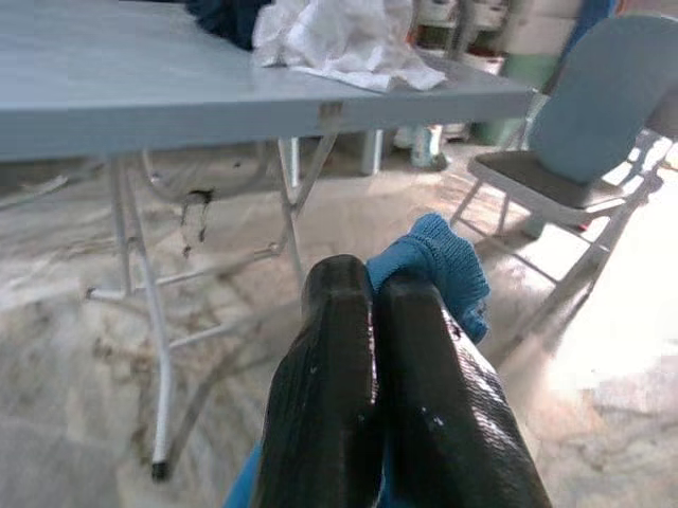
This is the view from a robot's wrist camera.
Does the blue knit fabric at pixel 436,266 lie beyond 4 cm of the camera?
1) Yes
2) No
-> 1) Yes
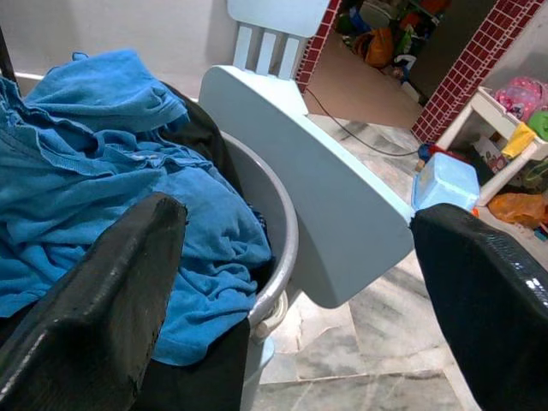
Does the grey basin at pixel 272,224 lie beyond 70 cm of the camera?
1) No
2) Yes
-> 1) No
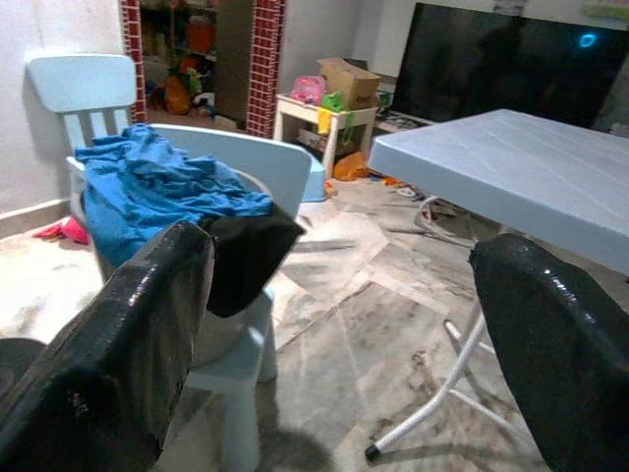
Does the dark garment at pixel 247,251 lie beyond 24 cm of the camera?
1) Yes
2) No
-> 1) Yes
